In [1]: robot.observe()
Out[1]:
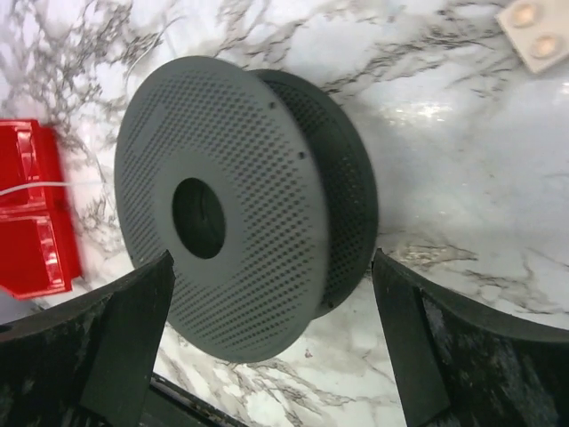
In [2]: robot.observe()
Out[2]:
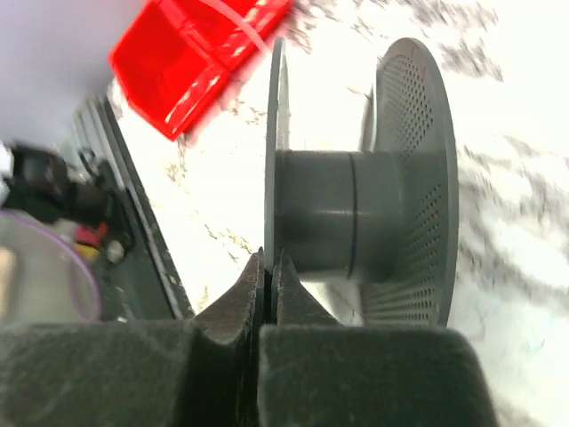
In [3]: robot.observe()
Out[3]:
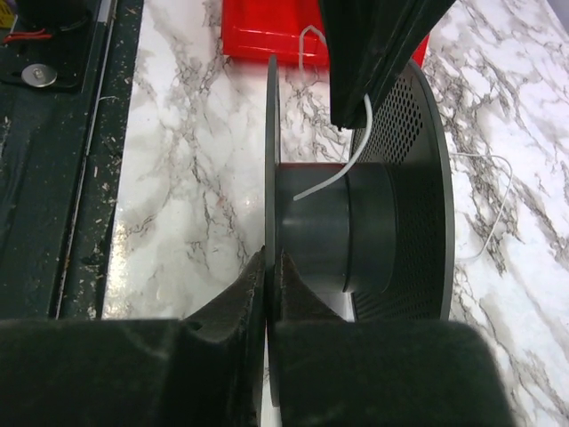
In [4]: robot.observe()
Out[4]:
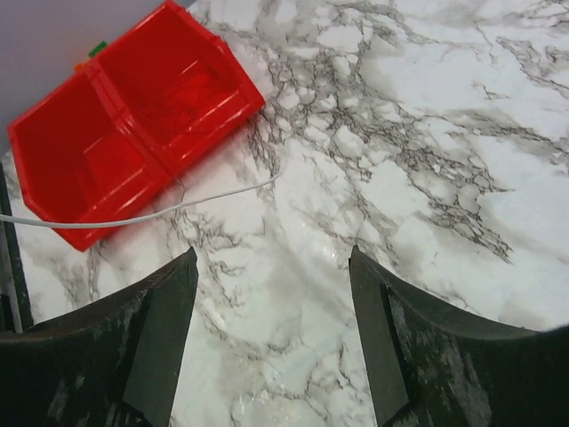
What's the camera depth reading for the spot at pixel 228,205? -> 13.6 in
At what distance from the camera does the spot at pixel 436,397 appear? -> 2.5 in
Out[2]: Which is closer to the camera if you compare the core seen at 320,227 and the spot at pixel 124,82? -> The core seen at 320,227
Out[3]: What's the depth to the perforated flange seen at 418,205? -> 5.8 in
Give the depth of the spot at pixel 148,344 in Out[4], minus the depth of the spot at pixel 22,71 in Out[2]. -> -20.3 in
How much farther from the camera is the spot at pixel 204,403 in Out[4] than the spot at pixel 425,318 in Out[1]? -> 7.1 in
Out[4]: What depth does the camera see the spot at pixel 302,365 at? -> 10.2 in
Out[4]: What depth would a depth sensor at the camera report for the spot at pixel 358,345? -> 10.0 in
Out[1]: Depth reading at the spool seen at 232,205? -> 8.1 in
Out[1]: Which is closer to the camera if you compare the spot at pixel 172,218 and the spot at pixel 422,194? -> The spot at pixel 422,194
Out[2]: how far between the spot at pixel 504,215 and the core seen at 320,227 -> 6.6 in
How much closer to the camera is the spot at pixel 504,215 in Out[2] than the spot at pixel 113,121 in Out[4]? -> 3.0 in
